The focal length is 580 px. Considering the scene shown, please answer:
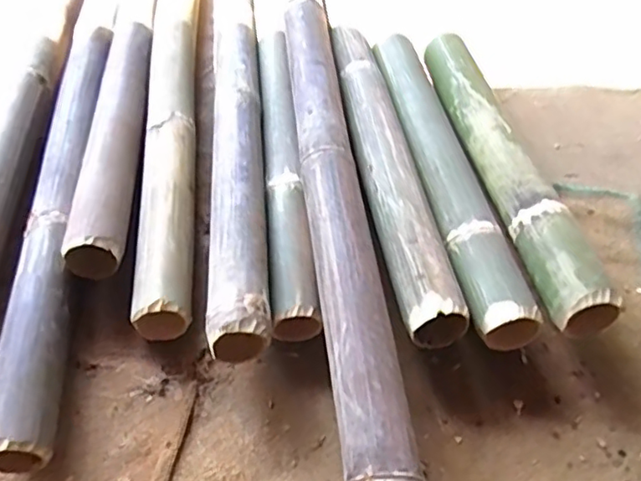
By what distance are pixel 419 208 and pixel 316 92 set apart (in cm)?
22.1

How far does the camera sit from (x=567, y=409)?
1.952ft

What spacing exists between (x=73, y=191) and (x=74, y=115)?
150mm

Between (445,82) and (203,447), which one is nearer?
(203,447)

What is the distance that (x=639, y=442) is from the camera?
1.868ft

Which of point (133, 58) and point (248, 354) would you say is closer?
point (248, 354)

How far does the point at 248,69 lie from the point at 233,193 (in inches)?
10.10

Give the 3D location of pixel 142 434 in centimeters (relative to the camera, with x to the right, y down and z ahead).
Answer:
(-17.9, 19.6, 58.9)

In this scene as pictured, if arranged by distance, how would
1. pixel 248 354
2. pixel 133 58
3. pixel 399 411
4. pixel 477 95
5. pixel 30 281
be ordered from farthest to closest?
pixel 133 58
pixel 477 95
pixel 30 281
pixel 248 354
pixel 399 411

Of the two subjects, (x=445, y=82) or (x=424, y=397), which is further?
(x=445, y=82)

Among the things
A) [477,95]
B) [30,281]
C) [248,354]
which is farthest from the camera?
[477,95]

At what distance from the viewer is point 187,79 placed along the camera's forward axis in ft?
2.93

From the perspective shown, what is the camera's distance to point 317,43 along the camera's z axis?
812 millimetres

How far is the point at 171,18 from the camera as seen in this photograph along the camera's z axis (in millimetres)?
949

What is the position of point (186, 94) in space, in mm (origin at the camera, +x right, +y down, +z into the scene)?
(-204, -221, 885)

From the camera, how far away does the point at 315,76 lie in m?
0.77

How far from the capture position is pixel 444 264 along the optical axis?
603 millimetres

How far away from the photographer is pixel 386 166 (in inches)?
27.60

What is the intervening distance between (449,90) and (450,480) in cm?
51.7

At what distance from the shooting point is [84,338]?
64.6 cm

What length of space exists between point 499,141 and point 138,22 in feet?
2.02

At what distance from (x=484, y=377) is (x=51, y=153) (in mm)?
594

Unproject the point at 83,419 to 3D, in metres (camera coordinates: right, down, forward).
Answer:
(-0.246, 0.186, 0.606)
